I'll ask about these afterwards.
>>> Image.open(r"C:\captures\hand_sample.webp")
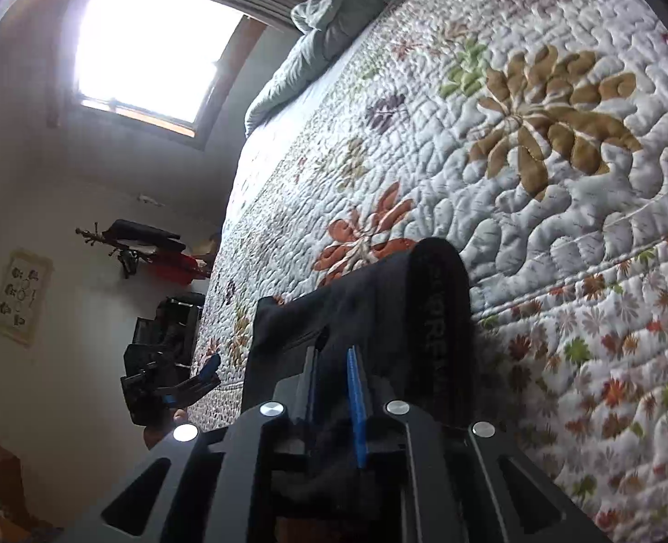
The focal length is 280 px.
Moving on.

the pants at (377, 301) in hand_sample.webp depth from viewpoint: 17 centimeters
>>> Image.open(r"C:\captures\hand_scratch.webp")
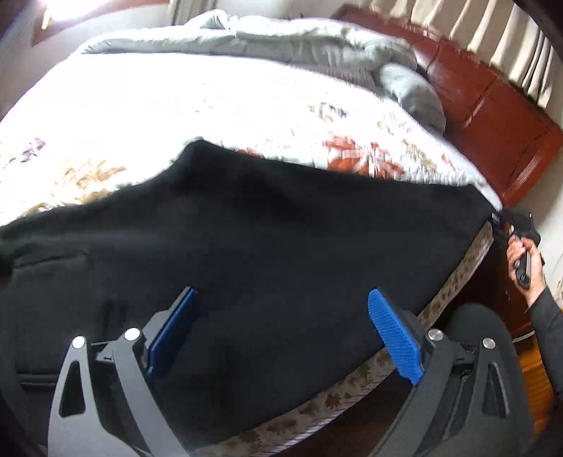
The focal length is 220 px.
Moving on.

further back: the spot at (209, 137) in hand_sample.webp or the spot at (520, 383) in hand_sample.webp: the spot at (209, 137) in hand_sample.webp
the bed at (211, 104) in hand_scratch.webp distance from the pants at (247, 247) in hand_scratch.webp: 28 centimeters
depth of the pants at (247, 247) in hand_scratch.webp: 16 centimeters
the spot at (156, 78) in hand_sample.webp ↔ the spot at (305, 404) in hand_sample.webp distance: 278 centimeters
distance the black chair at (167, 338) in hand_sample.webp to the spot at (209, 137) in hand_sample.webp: 178 centimeters
